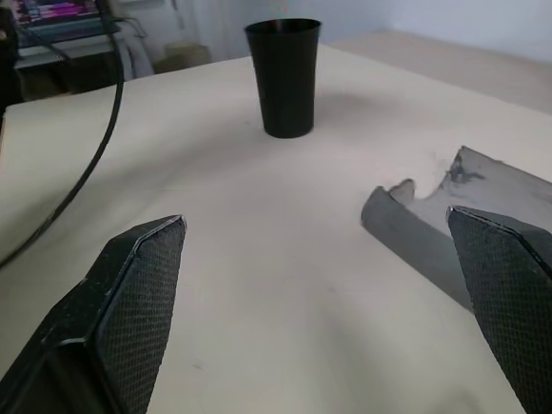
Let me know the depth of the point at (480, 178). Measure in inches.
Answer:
11.9 inches.
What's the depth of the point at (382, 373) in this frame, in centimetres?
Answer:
18.9 centimetres.
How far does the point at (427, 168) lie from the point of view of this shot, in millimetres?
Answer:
344 millimetres.
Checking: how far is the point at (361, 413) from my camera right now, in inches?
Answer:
6.9 inches.
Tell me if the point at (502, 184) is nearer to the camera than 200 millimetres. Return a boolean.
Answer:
False
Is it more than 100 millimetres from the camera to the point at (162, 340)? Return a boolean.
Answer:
False
